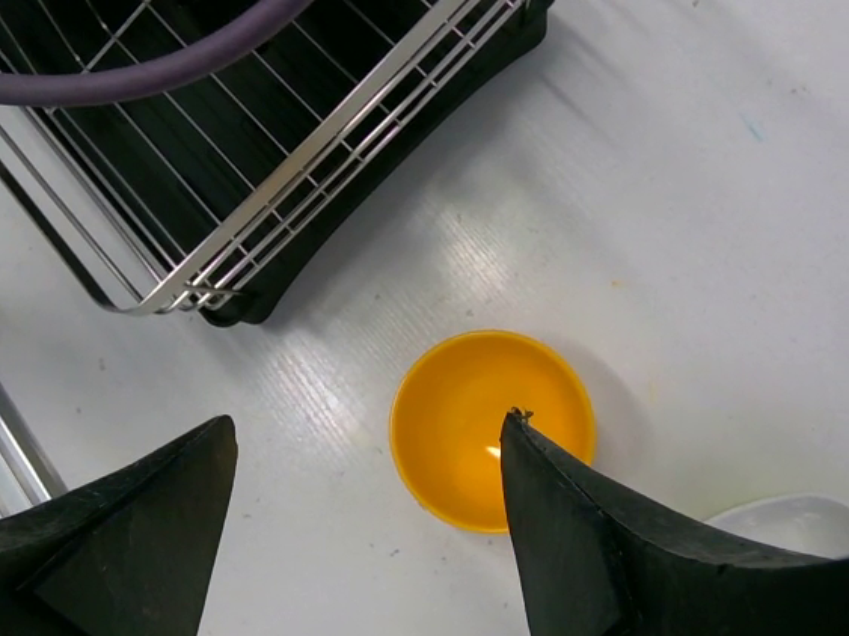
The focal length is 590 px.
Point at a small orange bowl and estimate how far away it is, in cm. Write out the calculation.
Position in the image: (459, 391)
Endpoints: (408, 489), (565, 361)
Size in pixels = √((565 − 408)² + (489 − 361)²) = 203 px
True size ≈ 11.2 cm
Distance = focal length × true size ÷ size in pixels = 590 × 11.2 ÷ 203 = 32.6 cm
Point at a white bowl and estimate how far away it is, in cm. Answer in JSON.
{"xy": [801, 523], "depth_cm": 31.8}
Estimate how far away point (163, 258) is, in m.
0.410
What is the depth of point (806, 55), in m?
0.349
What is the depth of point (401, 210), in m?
0.403
